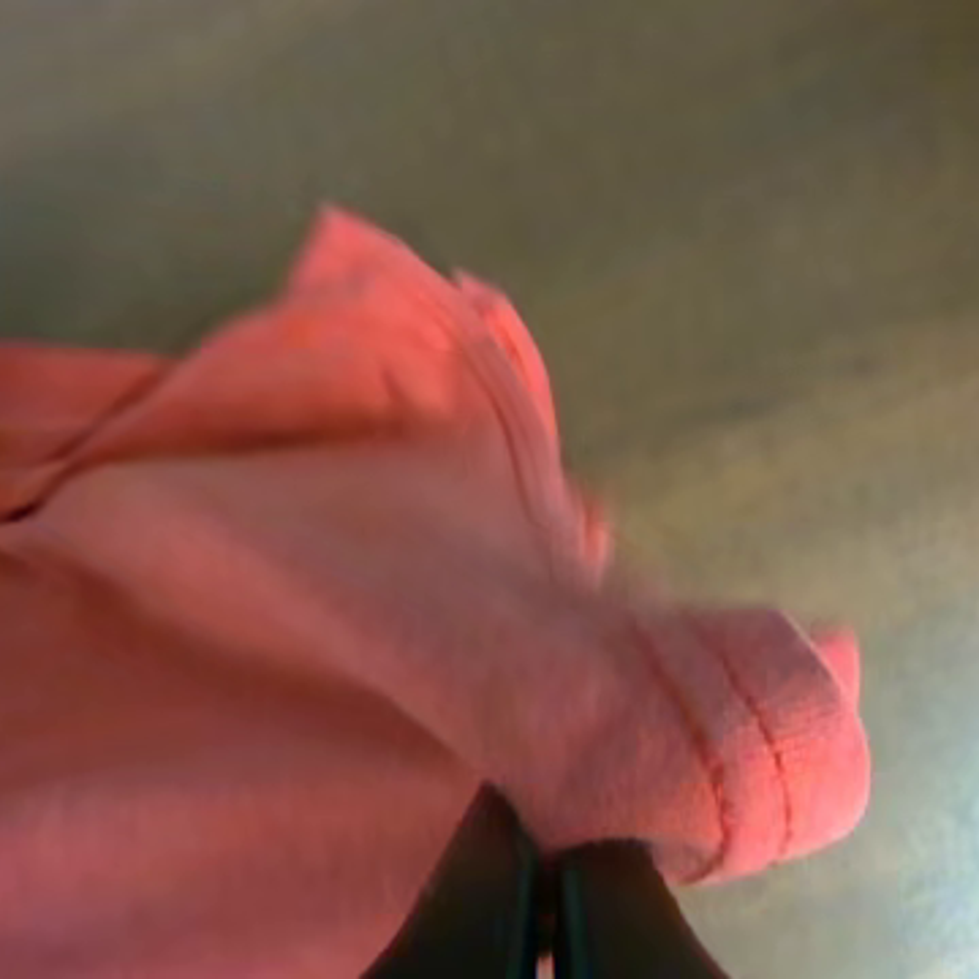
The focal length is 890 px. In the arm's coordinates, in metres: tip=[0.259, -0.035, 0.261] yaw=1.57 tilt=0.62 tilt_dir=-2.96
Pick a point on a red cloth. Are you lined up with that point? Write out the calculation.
Red cloth: at (142, 615)
Going straight down, the gripper lands at: (630, 694)
Gap right in the picture: about -0.206 m
Gap up in the picture: about 0.031 m
Picture right, in the arm's axes = (cos(yaw), sin(yaw)) = (cos(1.57), sin(1.57)) = (0.001, 1.000)
Picture up, in the arm's axes = (-sin(yaw), cos(yaw)) = (-1.000, 0.001)
Move = gap right * picture right + gap up * picture up = -0.206 * (0.001, 1.000) + 0.031 * (-1.000, 0.001) = (-0.031, -0.206) m
Target = tip + move = (0.259, -0.035) + (-0.031, -0.206) = (0.228, -0.241) m
Length of the move = sqrt((-0.031)^2 + (-0.206)^2) = 0.208 m
Lined up (within 0.02 m)? 0.208 >= 0.02, so no
